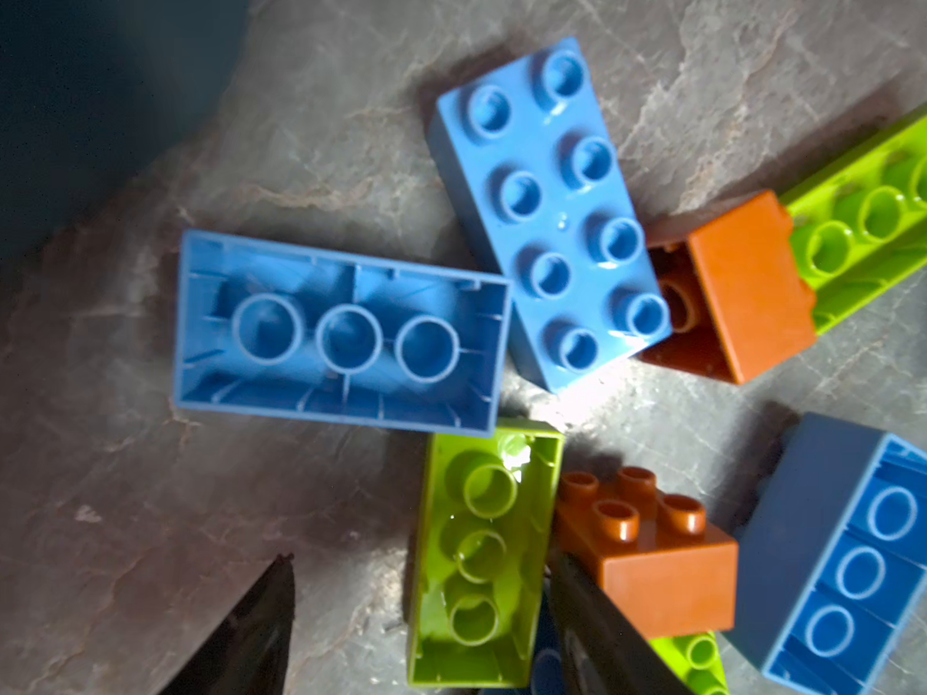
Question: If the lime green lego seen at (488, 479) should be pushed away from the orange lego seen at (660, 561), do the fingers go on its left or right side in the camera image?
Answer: right

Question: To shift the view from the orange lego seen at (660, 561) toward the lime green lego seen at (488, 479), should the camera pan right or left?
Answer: left

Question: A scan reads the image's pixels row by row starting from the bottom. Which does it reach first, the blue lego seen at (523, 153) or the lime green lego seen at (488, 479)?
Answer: the lime green lego

